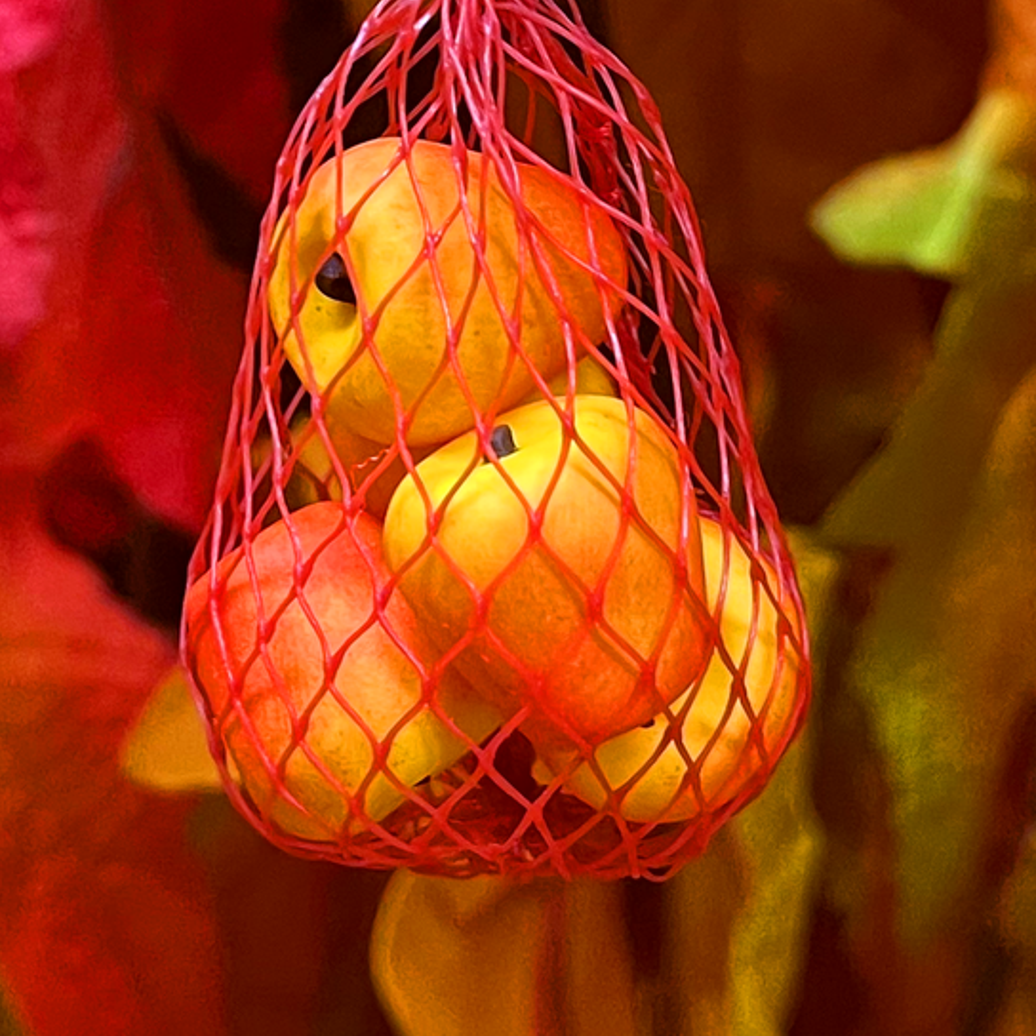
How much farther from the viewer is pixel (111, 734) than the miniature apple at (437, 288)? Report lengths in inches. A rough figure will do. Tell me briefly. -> 3 inches behind.
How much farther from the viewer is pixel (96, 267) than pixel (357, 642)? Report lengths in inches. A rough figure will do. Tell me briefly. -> 3 inches behind.
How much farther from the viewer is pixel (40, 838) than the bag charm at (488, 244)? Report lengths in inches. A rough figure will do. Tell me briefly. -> 3 inches behind.
